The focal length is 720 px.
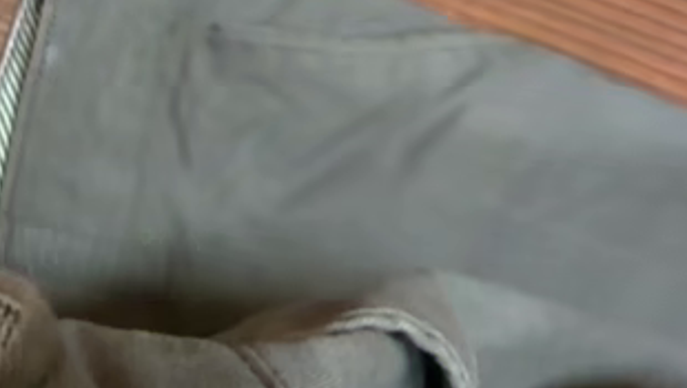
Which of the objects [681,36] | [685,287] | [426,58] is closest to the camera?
[426,58]

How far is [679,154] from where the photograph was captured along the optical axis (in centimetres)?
32.0

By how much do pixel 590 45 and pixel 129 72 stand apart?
0.191m

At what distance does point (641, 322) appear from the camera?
0.297 m

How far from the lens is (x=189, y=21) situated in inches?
8.68

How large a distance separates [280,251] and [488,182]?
8.7cm

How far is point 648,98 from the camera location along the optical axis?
1.050 ft

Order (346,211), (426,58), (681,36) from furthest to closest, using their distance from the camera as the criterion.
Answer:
(681,36) → (426,58) → (346,211)

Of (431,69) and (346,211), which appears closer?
(346,211)

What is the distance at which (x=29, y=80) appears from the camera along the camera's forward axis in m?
0.194

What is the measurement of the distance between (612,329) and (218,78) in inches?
6.84

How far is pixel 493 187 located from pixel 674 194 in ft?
0.298

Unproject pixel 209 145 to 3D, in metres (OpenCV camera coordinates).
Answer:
(-0.041, -0.015, 0.215)

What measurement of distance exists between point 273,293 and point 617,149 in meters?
0.160

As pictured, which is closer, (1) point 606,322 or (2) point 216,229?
(2) point 216,229

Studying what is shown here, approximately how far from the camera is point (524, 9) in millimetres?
295

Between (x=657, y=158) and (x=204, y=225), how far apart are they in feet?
0.637

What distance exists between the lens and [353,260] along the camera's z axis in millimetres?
234

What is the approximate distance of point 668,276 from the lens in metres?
0.308

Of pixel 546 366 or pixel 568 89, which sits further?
pixel 568 89

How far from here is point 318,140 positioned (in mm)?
235

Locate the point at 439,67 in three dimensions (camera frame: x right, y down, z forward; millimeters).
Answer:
(32, -45, 268)

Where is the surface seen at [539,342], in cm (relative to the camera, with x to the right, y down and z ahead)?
(6.6, 5.2, 26.7)
